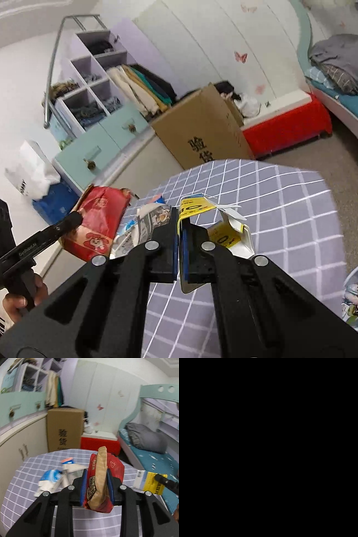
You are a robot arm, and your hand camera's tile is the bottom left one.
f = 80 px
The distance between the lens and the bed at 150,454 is 44.8 in.
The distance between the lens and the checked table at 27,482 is 8.8 in.
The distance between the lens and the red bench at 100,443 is 59.2 in.
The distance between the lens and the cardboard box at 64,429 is 38.6 in.
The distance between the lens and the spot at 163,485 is 5.1 in.
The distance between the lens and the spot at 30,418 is 27.7 in.
